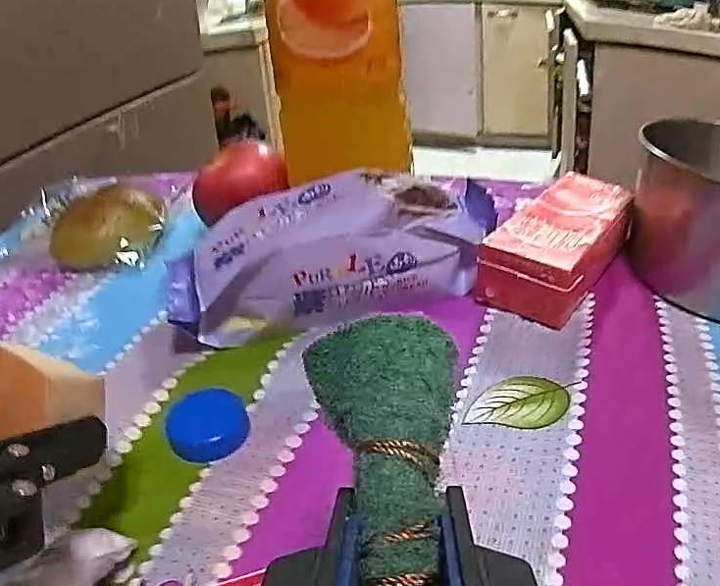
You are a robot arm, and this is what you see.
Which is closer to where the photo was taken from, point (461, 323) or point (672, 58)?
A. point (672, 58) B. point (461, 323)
B. point (461, 323)
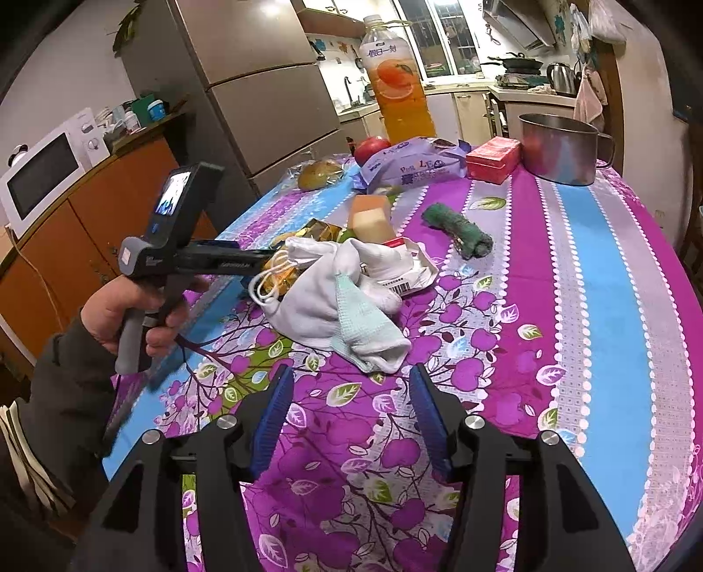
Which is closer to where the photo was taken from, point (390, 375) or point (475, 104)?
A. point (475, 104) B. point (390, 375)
B. point (390, 375)
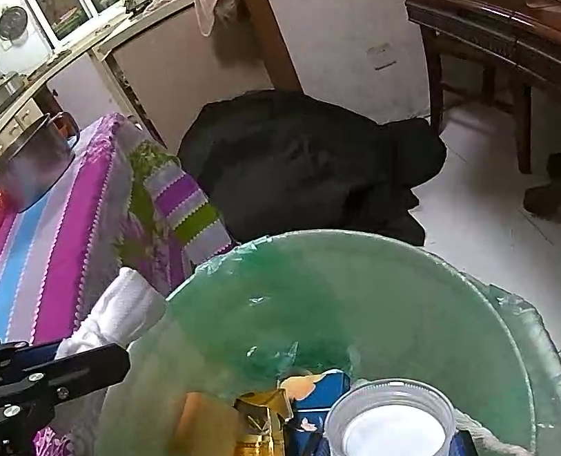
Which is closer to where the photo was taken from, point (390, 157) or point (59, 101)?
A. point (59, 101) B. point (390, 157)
B. point (390, 157)
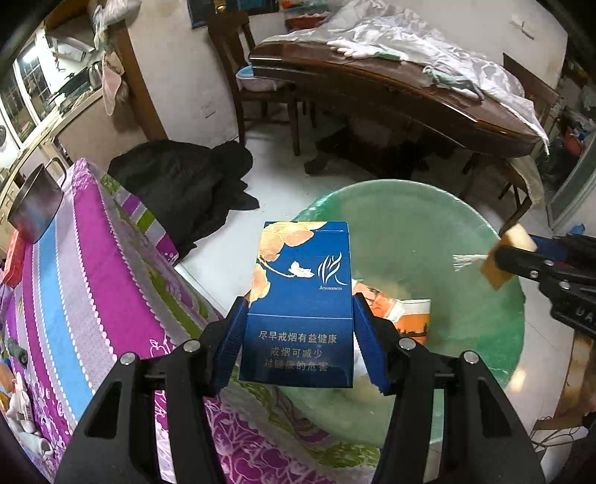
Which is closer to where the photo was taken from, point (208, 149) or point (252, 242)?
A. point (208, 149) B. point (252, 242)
B. point (252, 242)
